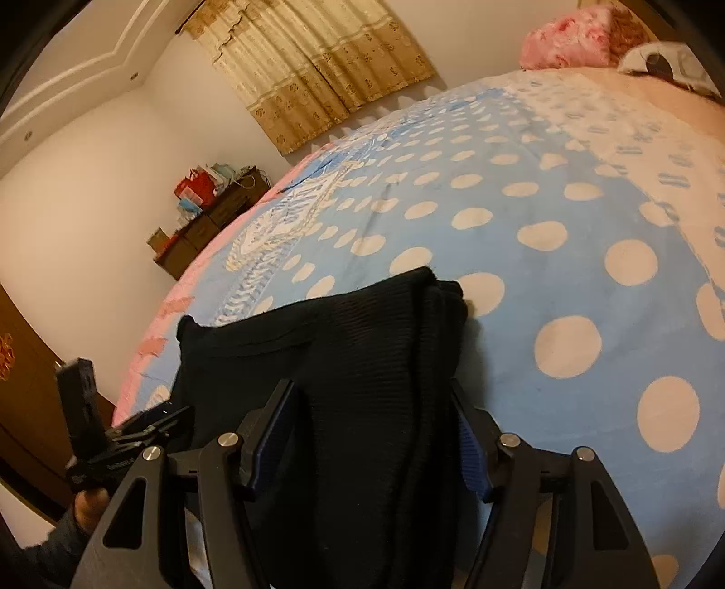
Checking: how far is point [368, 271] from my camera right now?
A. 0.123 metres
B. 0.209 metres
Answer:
B
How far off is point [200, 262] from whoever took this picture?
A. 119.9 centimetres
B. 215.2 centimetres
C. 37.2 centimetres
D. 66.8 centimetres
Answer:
D
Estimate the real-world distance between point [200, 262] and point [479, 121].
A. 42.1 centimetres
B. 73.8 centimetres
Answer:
B
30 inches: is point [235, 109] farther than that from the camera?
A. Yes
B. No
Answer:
A
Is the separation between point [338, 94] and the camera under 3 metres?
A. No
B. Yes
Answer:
B
